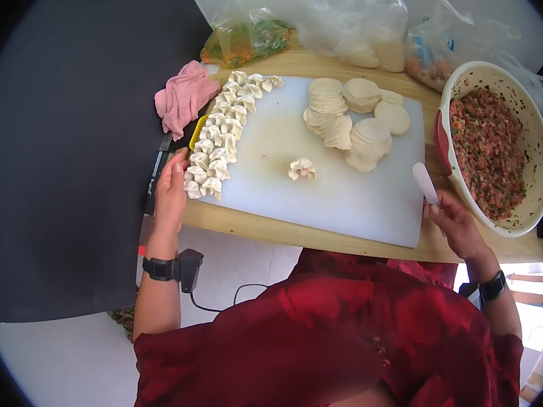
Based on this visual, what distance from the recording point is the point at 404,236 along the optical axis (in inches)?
11.42

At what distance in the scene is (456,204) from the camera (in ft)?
0.713

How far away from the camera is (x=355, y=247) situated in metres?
0.320

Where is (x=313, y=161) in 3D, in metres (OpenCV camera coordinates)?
(0.071, -0.071, 0.347)

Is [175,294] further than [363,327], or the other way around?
[175,294]

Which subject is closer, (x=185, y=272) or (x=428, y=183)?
(x=428, y=183)

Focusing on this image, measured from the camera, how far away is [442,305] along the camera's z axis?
150 mm

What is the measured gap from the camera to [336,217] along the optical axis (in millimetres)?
327

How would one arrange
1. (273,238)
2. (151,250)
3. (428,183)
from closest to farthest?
(428,183) → (151,250) → (273,238)

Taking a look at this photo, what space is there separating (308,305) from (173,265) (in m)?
0.224

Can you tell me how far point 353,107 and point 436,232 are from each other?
0.913 feet

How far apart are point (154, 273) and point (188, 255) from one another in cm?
6.8

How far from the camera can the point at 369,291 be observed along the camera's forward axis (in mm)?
196

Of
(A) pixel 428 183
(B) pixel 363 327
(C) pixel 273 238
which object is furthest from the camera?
(C) pixel 273 238

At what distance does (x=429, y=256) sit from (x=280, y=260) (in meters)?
0.853

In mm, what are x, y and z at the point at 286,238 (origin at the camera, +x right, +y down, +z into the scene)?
(26, 61, 356)

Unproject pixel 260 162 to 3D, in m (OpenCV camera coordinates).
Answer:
(-0.021, -0.073, 0.371)

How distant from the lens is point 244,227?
37.1 cm

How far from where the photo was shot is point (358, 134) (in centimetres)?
31.4

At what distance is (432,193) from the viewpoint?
0.237 metres

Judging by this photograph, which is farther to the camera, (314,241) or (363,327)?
(314,241)

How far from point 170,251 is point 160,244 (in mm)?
22

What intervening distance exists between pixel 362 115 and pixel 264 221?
0.265 m
